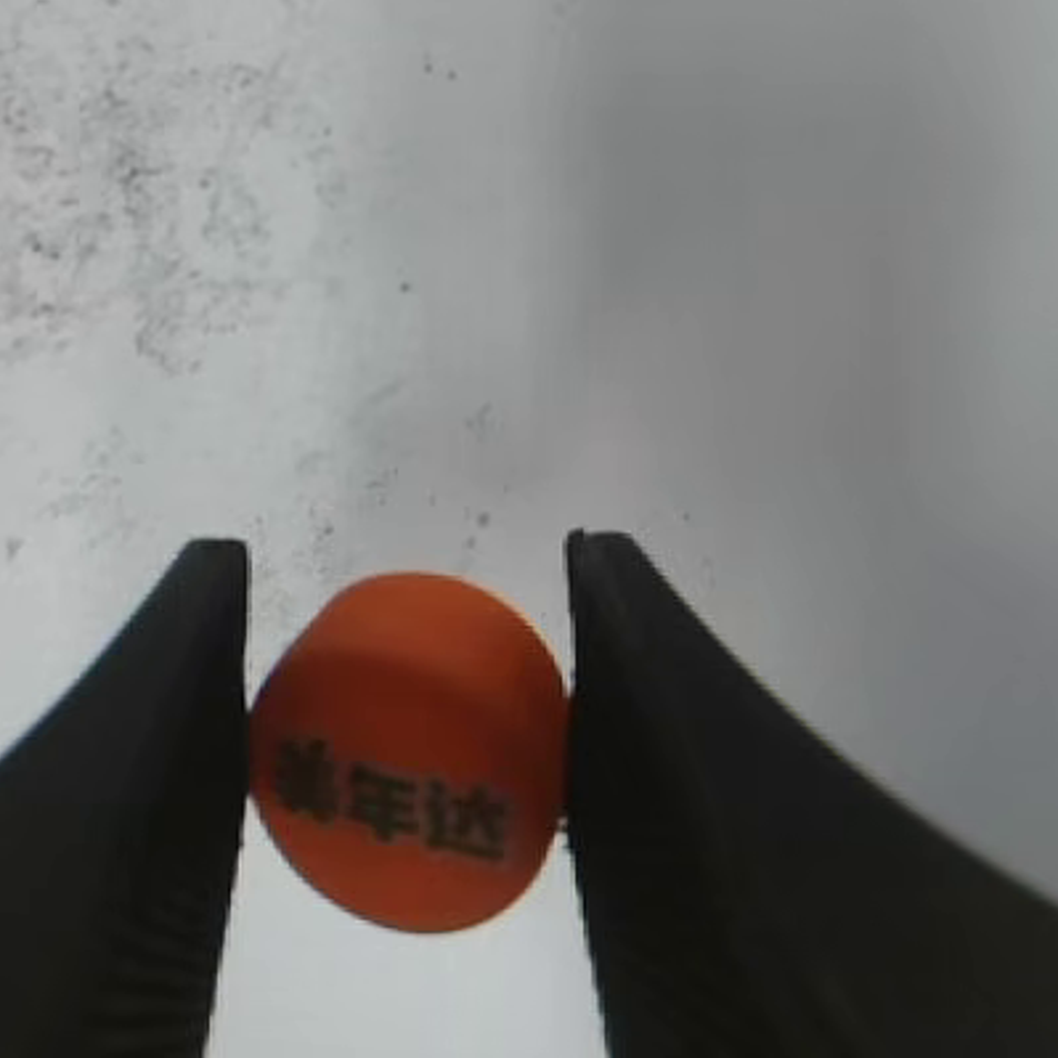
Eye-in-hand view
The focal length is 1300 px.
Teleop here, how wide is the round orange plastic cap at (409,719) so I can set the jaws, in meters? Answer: 0.026 metres
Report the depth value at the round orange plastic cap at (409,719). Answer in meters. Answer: 0.104 metres
